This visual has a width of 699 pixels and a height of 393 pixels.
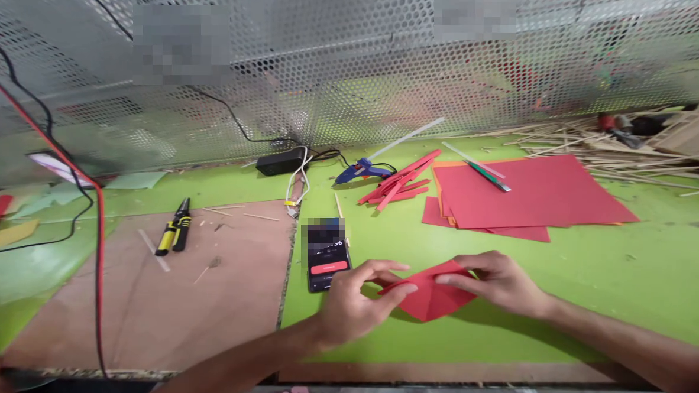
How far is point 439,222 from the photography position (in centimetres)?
36.3

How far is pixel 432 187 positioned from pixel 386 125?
6.993 ft

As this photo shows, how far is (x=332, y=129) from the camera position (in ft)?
7.800

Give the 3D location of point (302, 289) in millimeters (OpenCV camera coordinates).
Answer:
(-81, 212, 318)

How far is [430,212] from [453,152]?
250 millimetres

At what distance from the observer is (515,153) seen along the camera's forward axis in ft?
1.477

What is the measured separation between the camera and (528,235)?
32.6 cm

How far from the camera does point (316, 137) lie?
2.570m

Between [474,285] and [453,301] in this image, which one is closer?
[474,285]

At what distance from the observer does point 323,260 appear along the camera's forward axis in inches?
13.41

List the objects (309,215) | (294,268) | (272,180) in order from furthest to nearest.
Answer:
(272,180)
(309,215)
(294,268)

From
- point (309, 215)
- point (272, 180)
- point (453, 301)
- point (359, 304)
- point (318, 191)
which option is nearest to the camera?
point (359, 304)

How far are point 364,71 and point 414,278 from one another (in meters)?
2.188

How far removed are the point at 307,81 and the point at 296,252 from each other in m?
2.213

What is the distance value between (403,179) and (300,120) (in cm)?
237.4

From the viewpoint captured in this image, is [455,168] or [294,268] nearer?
[294,268]

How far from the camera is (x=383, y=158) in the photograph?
1.688 feet

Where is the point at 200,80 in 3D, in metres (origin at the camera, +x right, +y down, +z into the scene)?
(-1.460, -1.502, 1.930)

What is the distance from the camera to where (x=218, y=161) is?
2.131 feet

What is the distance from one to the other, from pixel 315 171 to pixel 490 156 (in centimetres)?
45.3

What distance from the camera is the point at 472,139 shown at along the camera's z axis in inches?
20.22

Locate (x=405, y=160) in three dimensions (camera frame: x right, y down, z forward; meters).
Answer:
(0.148, -0.125, 0.495)

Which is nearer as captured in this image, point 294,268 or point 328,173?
point 294,268
